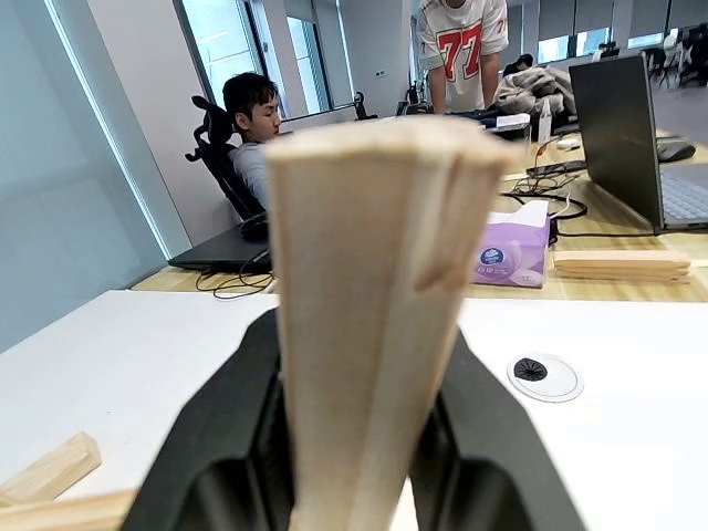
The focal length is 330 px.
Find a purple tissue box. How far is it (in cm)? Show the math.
Location: (512, 253)
Edges: (509, 284), (514, 213)
Size in pixels = √((514 - 509)² + (284 - 213)²) = 71 px
Actual size ≈ 9.4 cm
Distance = focal length × actual size / size in pixels = 330 × 9.4 / 71 = 43.7 cm
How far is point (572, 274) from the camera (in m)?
0.42
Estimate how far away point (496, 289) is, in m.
0.43
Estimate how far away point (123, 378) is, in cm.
37.9
